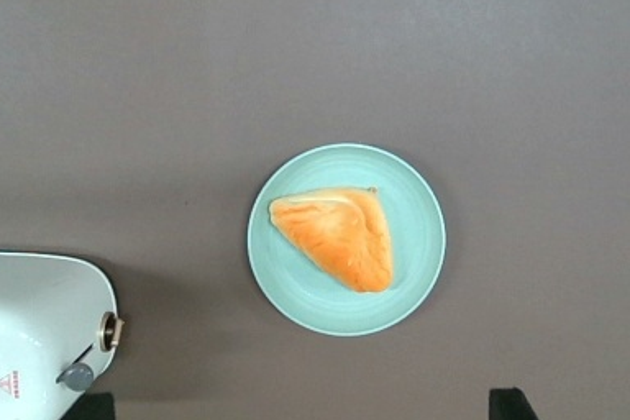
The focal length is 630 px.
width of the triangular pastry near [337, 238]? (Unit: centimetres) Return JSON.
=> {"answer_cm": 10.3}
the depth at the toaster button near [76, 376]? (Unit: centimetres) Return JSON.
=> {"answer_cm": 52.8}
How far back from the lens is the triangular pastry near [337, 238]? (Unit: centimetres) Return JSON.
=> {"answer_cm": 61.7}
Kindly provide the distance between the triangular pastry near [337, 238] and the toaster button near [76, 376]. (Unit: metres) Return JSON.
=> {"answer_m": 0.258}
